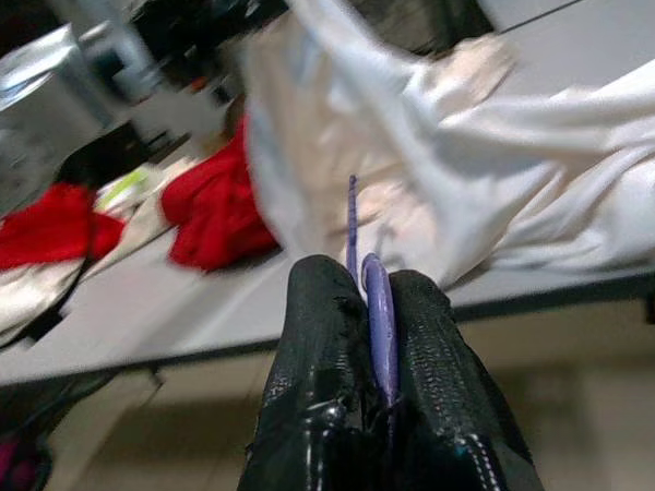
Input: Would you say the spot at (x=332, y=323) lies more than 10 cm from where the camera is? (yes/no)
Output: no
Input: Which one is farther, camera-wise: the spot at (x=130, y=224) or the spot at (x=251, y=252)?
Output: spot at (x=130, y=224)
Input: From the camera's point of view, how much farther is the spot at (x=149, y=230) than the spot at (x=448, y=85) in cm? Number only.
Output: 46.2
Input: Need depth of the spot at (x=528, y=219) from the camera. In cm, please. Number only.
Output: 24.4
Input: what is distance of the spot at (x=611, y=466) to the camera
In cm, please. Number only.
Output: 79.8
Input: How distant is the spot at (x=448, y=85) from the spot at (x=332, y=323) in cm? Number only.
Output: 20.7
